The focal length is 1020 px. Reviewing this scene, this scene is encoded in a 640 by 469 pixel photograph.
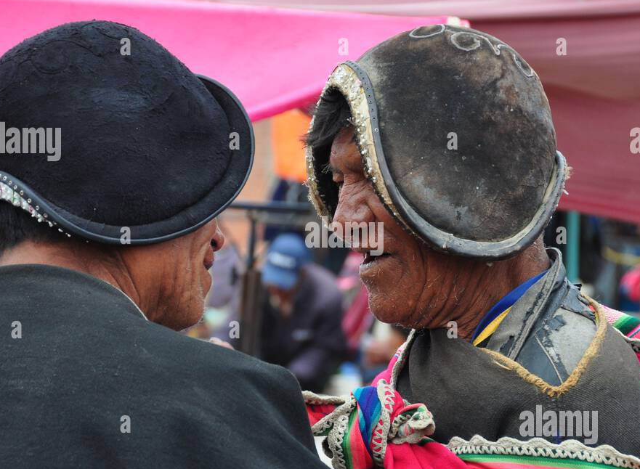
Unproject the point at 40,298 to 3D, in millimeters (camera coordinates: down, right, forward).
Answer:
(102, -441, 1627)

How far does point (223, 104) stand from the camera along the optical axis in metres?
1.97

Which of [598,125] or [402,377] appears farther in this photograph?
[598,125]

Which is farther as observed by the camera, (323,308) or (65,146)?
(323,308)

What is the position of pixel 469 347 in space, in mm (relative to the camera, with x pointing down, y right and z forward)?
(238, 316, 2148)

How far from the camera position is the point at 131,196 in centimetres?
170

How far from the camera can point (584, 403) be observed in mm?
2020

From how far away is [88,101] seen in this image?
1690 mm

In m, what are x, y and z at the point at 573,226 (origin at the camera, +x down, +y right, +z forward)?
(-0.06, 1.78, 7.14)

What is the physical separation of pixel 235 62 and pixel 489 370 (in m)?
1.90

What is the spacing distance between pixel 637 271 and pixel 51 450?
36.5 ft

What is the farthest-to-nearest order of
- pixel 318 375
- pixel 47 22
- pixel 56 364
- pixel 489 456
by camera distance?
1. pixel 318 375
2. pixel 47 22
3. pixel 489 456
4. pixel 56 364

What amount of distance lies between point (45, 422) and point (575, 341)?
113cm

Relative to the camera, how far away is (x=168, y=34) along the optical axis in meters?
3.61

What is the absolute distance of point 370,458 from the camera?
2079 mm

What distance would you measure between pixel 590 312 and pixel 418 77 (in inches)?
25.4

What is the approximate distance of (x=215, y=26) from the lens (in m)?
3.66

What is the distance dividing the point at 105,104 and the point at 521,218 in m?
0.88

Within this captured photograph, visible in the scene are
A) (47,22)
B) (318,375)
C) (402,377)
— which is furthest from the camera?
(318,375)

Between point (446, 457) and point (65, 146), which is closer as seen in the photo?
point (65, 146)

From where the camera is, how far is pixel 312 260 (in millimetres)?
9713

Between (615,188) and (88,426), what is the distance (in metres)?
3.04

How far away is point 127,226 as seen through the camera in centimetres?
172
